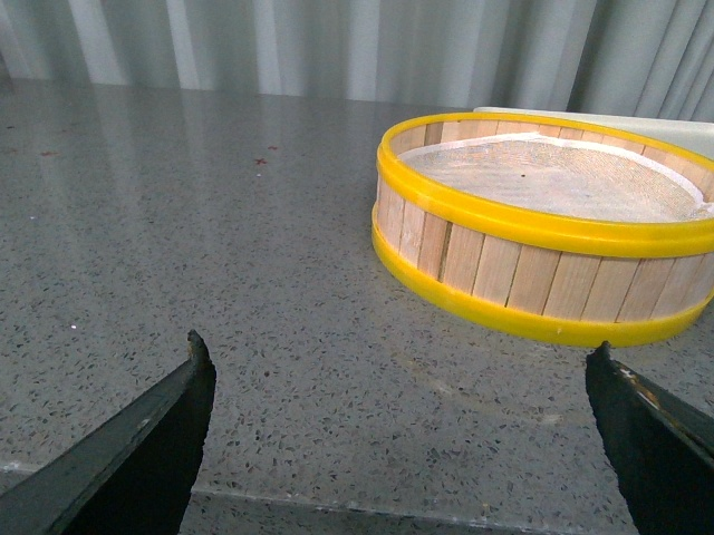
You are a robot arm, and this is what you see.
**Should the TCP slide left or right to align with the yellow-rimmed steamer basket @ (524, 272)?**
Right.

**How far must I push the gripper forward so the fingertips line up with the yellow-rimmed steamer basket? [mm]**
107mm.

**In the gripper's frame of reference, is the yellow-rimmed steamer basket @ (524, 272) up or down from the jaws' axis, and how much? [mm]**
Down: 37mm.

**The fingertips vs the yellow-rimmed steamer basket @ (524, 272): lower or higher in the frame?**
Lower.

